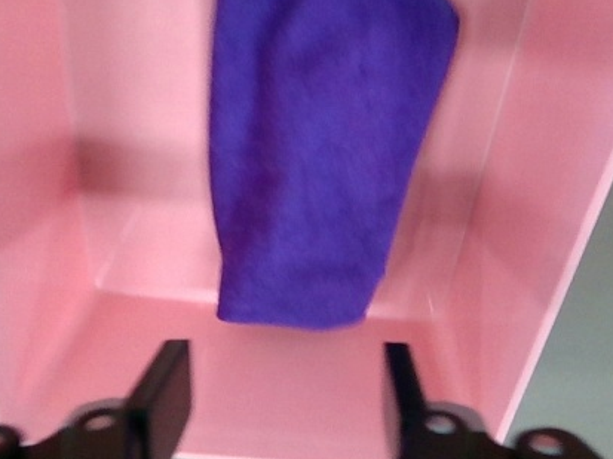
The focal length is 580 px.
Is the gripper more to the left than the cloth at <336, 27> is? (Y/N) Y
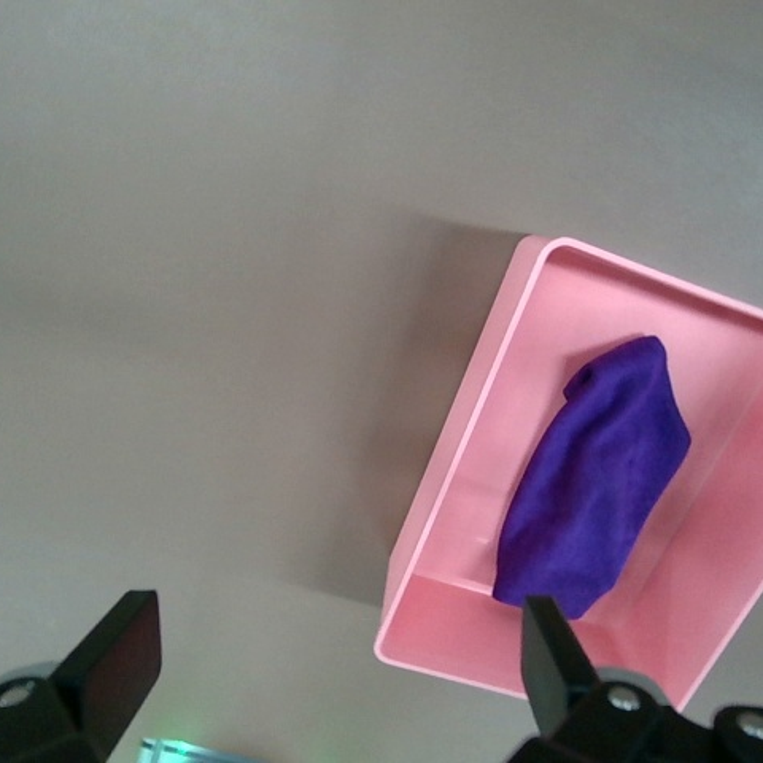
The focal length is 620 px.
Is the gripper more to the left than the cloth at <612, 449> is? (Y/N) Y
